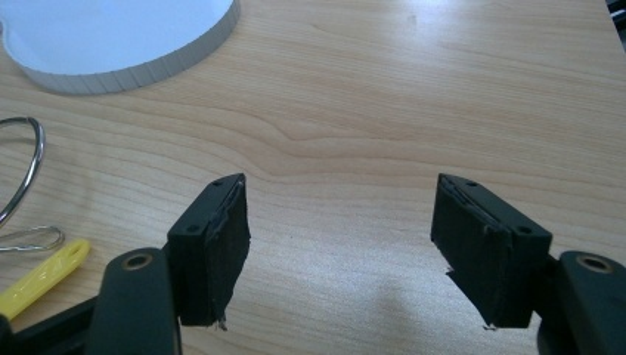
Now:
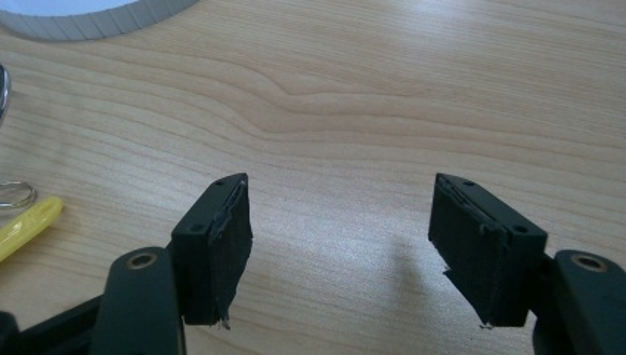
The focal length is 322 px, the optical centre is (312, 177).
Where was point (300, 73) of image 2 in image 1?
[301, 120]
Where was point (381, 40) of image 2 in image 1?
[373, 89]
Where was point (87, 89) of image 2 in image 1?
[109, 138]
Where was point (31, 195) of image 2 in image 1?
[59, 238]
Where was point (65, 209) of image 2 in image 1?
[92, 250]
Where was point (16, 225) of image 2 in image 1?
[47, 266]
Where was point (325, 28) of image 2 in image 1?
[322, 79]
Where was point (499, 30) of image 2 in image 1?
[477, 77]
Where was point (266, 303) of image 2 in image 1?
[276, 334]
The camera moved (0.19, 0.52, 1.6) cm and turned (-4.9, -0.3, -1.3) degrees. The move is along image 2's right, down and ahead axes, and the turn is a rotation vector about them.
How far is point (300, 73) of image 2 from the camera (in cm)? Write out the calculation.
In image 1: (301, 120)
Lens distortion: small
Without the rotation = (301, 120) rotated by (4.9, 0.3, 1.3) degrees = (304, 91)
Parallax in y = 91 − 73 = 18 px
Pixels from centre = 91 − 177 = -86 px
Depth = (focal length × move down − pixels from centre × move ahead) ÷ parallax = (322 × 0.52 − (-86) × 1.6) ÷ 18 = (167.44 − (-137.6)) ÷ 18 = 305.04 ÷ 18 = 16.9 cm
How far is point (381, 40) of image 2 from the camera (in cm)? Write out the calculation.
In image 1: (373, 89)
Lens distortion: small
Without the rotation = (373, 89) rotated by (4.9, 0.3, 1.3) degrees = (379, 60)
Parallax in y = 60 − 40 = 20 px
Pixels from centre = 60 − 177 = -117 px
Depth = (focal length × move down − pixels from centre × move ahead) ÷ parallax = (322 × 0.52 − (-117) × 1.6) ÷ 20 = (167.44 − (-187.2)) ÷ 20 = 354.64 ÷ 20 = 17.7 cm
